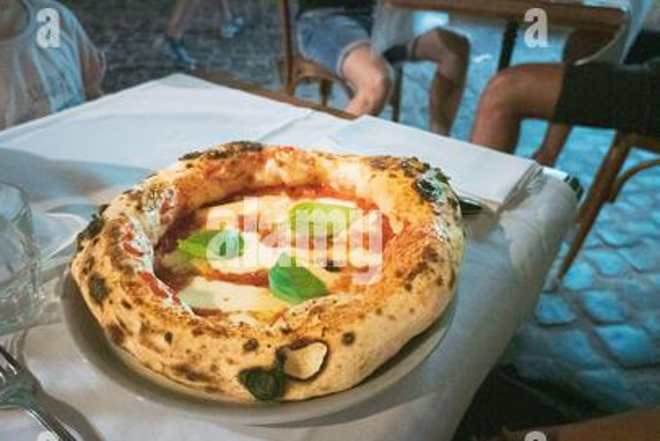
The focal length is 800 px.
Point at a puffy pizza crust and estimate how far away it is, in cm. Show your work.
Position in the image: (306, 326)
Endpoints: (82, 290), (459, 257)
Apparent size = √((459 − 82)² + (290 − 257)²) = 378 px
Real size ≈ 27.8 cm
Distance from the camera = focal length × real size / apparent size = 800 × 27.8 / 378 = 58.8 cm
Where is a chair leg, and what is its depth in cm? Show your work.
Position in the image: (597, 199)
Endpoints: (560, 279), (623, 137)
Apparent size = √((623 − 560)² + (279 − 137)²) = 155 px
Real size ≈ 28.2 cm
Distance from the camera = focal length × real size / apparent size = 800 × 28.2 / 155 = 145.5 cm
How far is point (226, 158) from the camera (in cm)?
74.6
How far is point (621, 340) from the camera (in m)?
1.378
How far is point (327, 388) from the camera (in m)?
0.557
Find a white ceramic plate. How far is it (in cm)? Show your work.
Position in the image: (221, 407)
Endpoints: (82, 352), (413, 368)
Apparent size = √((413 − 82)² + (368 − 352)²) = 331 px
Real size ≈ 23.4 cm
Distance from the camera = focal length × real size / apparent size = 800 × 23.4 / 331 = 56.6 cm
